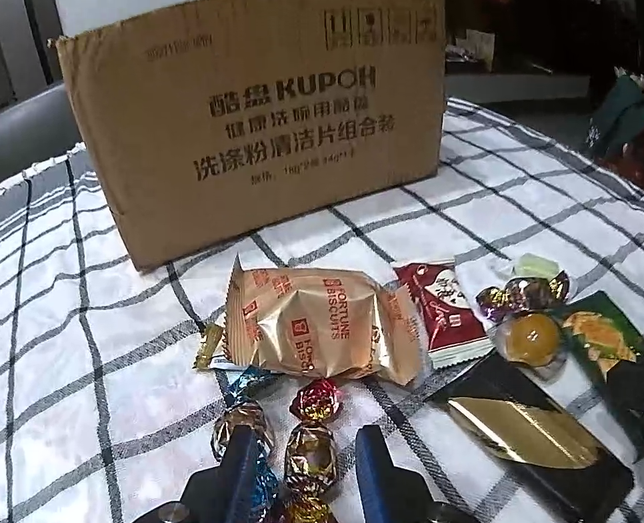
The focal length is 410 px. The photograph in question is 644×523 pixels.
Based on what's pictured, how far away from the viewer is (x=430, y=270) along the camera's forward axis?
0.197 m

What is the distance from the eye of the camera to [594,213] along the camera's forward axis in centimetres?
27.1

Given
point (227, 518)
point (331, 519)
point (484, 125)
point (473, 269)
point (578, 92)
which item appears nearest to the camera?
point (227, 518)

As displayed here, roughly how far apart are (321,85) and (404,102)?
0.064 metres

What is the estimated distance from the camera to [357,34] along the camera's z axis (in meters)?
0.215

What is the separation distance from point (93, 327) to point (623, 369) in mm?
261

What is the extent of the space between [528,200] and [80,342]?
1.044 feet

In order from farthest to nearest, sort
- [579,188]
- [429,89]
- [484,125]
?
[484,125]
[579,188]
[429,89]

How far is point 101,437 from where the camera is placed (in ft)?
0.496

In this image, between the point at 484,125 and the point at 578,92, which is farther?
the point at 578,92

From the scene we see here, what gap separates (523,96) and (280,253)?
294.6 cm

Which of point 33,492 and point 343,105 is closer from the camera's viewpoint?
point 33,492

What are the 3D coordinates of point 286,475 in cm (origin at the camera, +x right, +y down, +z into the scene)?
(-1.2, 7.2, 12.5)

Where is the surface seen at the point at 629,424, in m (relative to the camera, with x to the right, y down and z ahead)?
(0.136, 0.063, 0.131)

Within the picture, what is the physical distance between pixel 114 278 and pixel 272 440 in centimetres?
16.3

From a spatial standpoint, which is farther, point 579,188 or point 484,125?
point 484,125

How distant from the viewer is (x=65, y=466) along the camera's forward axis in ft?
0.454

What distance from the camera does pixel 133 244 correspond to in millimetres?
225

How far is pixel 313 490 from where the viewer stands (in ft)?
0.398

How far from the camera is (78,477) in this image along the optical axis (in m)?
0.134

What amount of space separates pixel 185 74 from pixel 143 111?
0.092 ft

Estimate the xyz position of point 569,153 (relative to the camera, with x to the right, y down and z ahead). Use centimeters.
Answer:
(25.1, -12.1, 35.6)

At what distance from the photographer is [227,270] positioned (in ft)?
0.777
